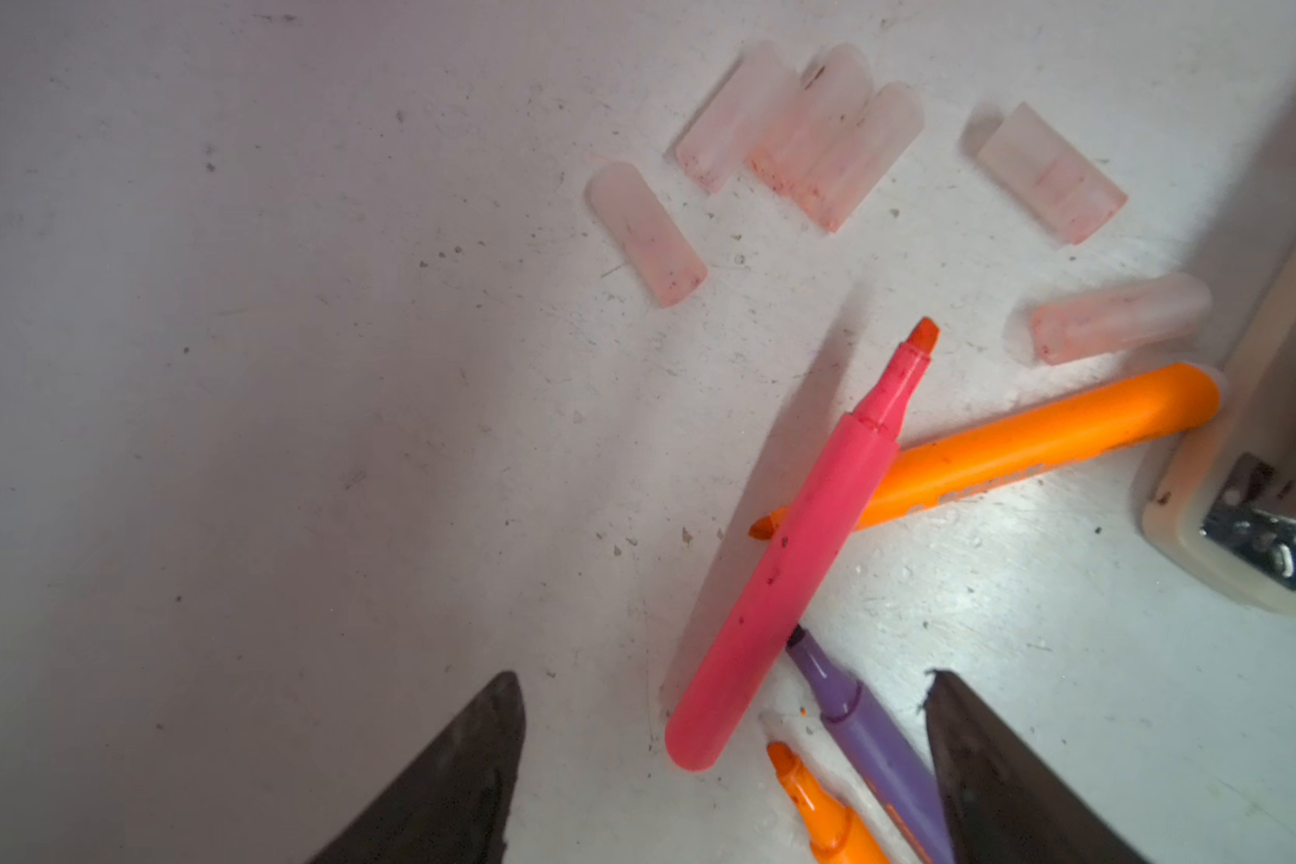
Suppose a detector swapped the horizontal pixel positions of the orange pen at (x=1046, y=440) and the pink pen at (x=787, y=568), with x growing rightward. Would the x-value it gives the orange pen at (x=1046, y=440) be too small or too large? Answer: too small
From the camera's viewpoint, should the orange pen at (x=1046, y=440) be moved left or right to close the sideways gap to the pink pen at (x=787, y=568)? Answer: left
